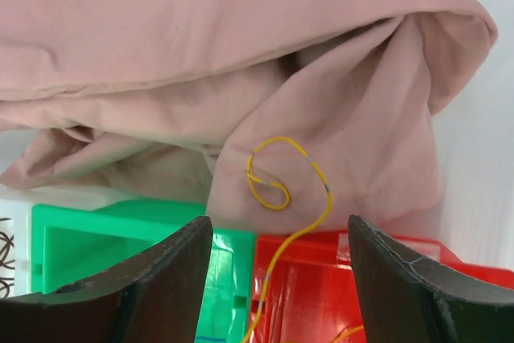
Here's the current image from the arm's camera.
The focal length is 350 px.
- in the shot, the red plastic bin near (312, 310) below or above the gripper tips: below
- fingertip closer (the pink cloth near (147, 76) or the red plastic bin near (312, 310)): the pink cloth
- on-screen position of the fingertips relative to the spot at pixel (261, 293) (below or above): above
